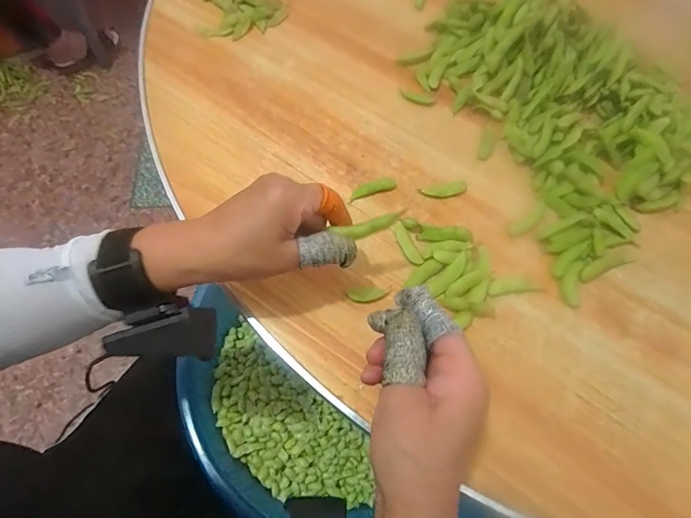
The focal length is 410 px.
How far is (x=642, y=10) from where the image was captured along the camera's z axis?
595 mm

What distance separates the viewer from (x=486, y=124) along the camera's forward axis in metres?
0.441

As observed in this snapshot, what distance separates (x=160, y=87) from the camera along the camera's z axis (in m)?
0.439

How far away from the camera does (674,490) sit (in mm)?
298

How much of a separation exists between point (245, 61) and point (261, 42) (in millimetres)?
38

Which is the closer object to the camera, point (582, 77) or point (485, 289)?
point (485, 289)

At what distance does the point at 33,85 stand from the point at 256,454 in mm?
1624

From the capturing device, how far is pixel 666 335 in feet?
1.149

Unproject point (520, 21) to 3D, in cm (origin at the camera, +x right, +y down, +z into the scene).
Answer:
(19.1, -25.9, 44.7)

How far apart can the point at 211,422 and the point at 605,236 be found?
1.461 feet

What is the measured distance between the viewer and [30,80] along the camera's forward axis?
144.8 centimetres

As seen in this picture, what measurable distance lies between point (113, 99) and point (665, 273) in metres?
1.680

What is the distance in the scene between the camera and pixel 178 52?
18.34 inches

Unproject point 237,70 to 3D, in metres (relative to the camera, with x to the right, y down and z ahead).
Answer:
(-0.119, -0.209, 0.455)

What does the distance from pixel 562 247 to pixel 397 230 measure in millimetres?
150

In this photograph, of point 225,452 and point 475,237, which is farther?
point 225,452

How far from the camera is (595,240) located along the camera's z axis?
368 mm

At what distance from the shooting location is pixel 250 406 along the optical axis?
48.0cm

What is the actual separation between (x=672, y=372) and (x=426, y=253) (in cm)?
22.1

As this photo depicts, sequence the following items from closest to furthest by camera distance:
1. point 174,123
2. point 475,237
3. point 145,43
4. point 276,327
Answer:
point 276,327 < point 475,237 < point 174,123 < point 145,43

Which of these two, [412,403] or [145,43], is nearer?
[412,403]

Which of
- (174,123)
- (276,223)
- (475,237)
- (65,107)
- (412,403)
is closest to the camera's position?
(412,403)

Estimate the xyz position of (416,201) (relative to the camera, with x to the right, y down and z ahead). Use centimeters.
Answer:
(6.8, -5.5, 39.2)
